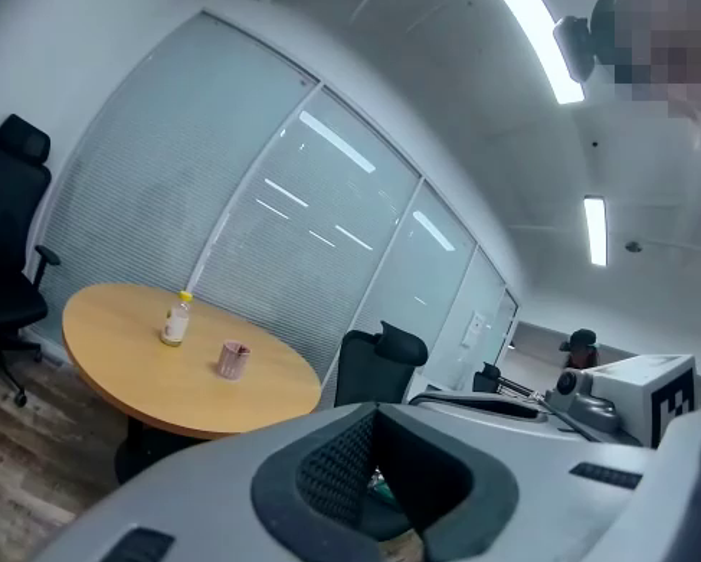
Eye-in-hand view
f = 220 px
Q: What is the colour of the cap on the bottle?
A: The cap on the bottle is yellow.
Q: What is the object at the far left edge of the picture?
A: A black office chair
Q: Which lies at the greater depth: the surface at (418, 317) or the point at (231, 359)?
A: surface at (418, 317)
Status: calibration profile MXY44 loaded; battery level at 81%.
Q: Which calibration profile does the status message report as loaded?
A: Profile MXY44
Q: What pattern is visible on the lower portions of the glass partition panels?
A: The glass panels bear fine, closely spaced horizontal lines.
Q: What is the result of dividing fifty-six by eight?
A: Fifty-six divided by eight equals seven.
